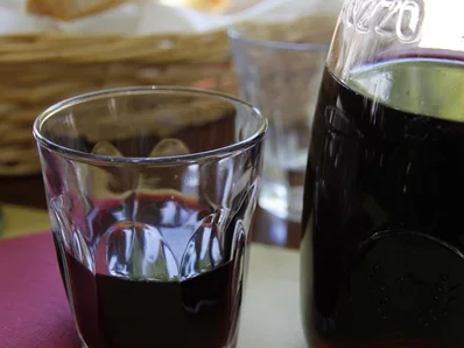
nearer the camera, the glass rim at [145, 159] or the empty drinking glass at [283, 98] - The glass rim.
